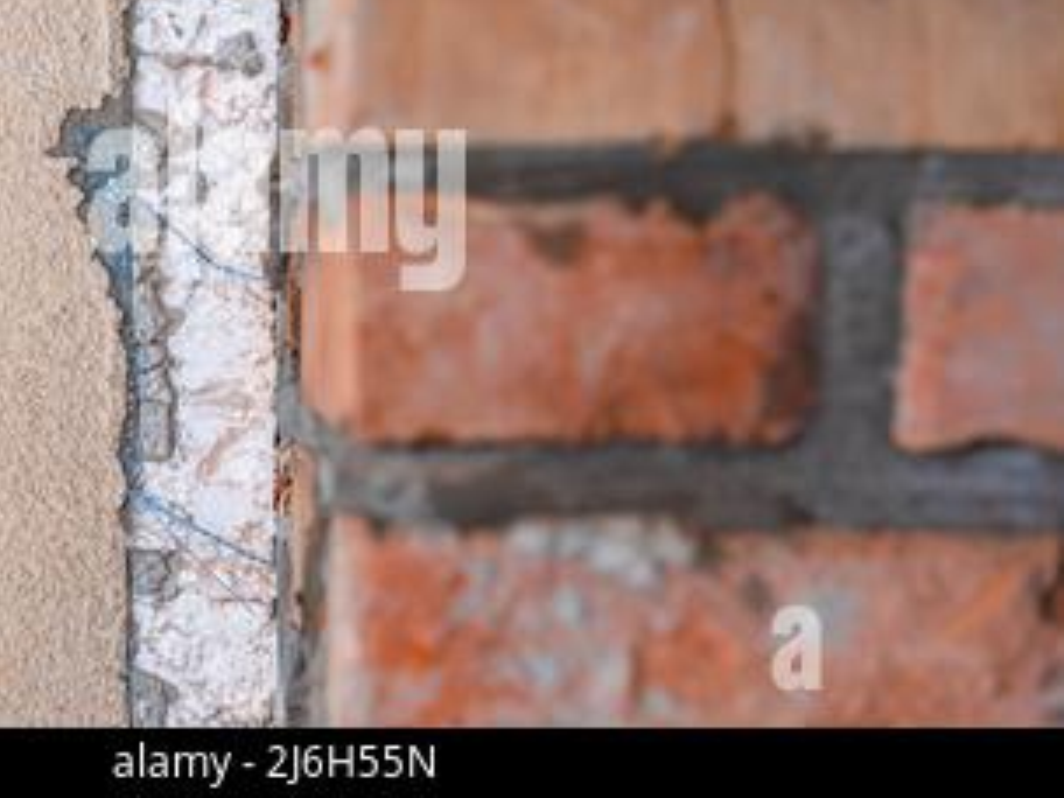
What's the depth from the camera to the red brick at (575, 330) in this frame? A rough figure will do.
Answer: 66 cm
